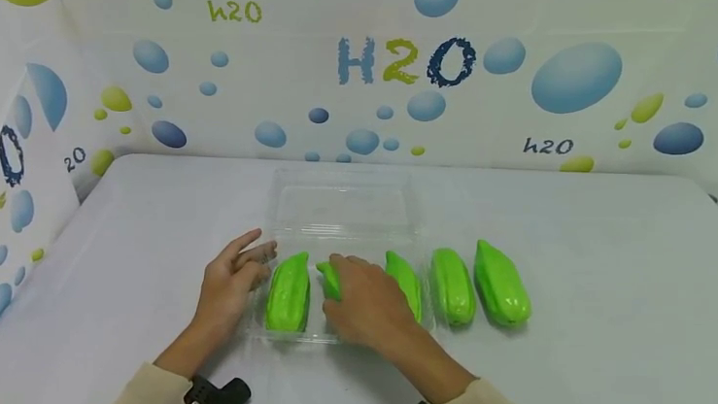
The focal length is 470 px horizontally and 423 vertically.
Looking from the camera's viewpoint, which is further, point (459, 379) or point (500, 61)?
point (500, 61)

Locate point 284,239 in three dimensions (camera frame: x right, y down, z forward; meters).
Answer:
(-0.107, 0.058, 0.663)

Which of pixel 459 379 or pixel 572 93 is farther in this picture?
pixel 572 93

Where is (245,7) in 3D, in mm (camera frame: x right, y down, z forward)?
(-157, -301, 612)

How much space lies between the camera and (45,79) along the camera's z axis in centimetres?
62.2

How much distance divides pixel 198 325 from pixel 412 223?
0.358 meters

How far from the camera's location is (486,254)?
24.85 inches

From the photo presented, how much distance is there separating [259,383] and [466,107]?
0.528m

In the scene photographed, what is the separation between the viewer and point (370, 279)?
20.10 inches

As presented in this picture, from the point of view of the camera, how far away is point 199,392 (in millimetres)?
467

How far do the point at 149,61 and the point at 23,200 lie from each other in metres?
0.286

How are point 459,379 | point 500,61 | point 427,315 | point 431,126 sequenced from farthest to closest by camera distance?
point 431,126 → point 500,61 → point 427,315 → point 459,379

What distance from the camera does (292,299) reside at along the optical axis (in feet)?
1.813

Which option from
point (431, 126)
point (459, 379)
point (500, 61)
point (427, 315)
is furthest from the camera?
point (431, 126)

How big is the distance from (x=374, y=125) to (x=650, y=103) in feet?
1.413

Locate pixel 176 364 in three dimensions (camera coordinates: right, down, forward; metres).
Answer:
(-0.183, 0.180, 0.465)

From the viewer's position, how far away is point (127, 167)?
78.7cm

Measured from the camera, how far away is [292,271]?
0.579m

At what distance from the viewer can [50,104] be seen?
0.638 m

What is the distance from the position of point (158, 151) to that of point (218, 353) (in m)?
0.464

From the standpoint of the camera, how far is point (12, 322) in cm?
54.5

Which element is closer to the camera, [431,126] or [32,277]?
[32,277]

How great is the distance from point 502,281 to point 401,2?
418 mm
